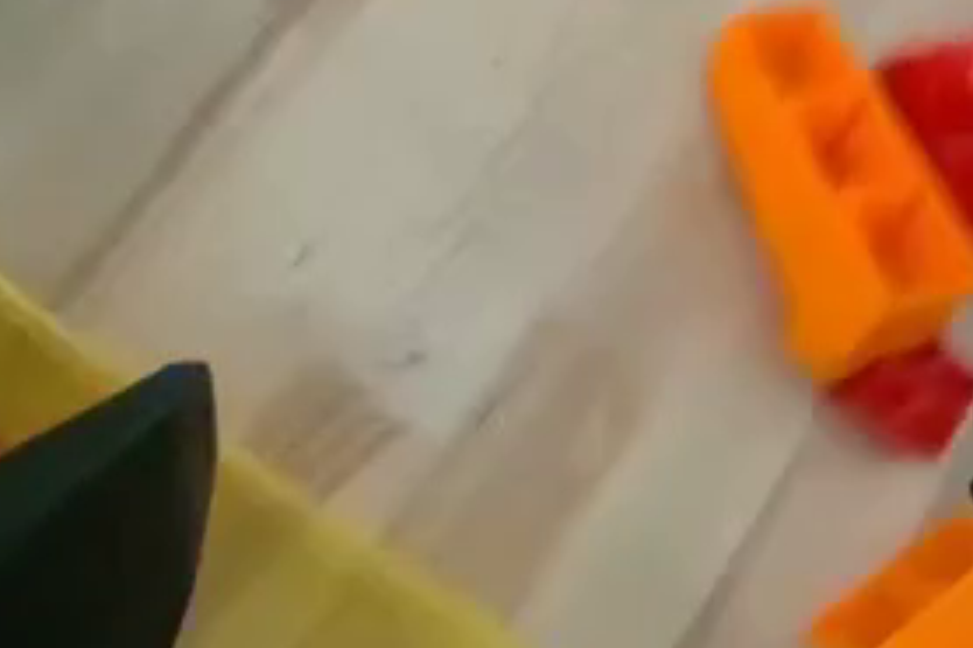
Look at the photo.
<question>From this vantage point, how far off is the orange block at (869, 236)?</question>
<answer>29.1 cm from the camera.</answer>
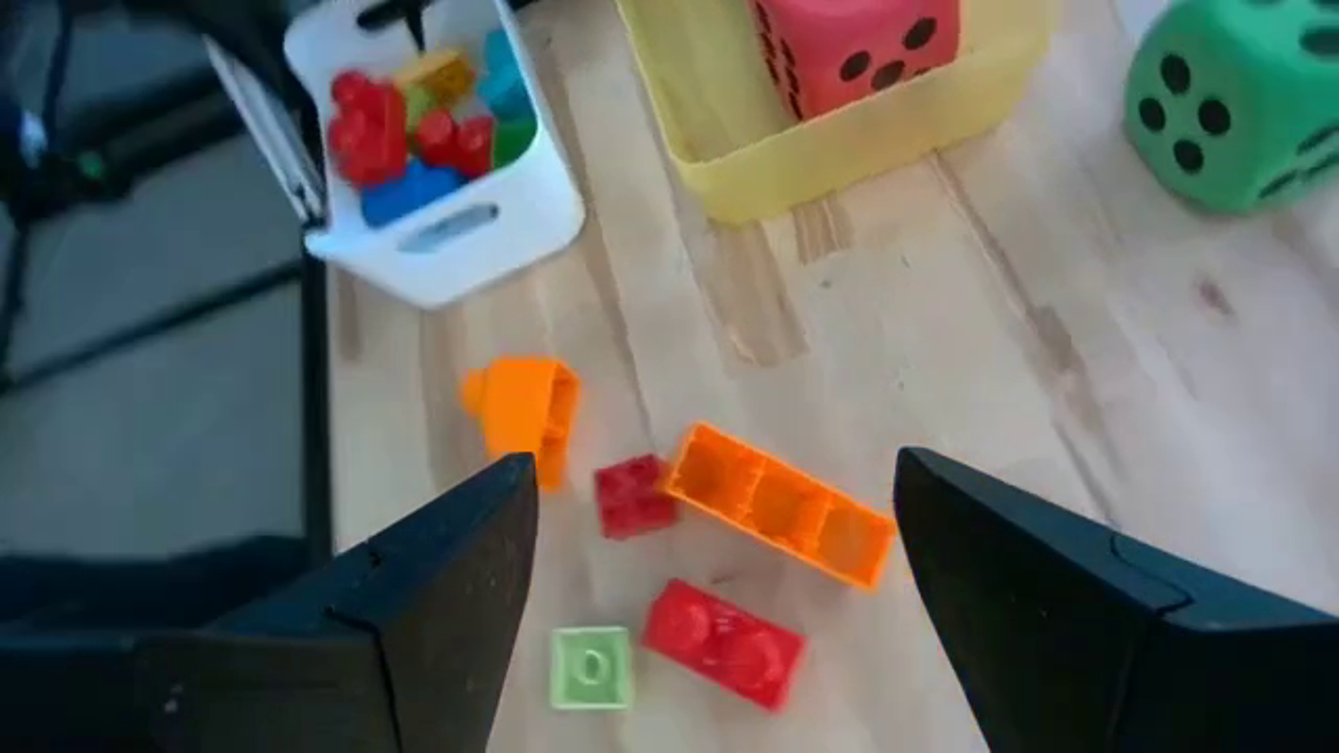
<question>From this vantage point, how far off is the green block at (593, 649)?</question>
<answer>29.3 cm from the camera.</answer>
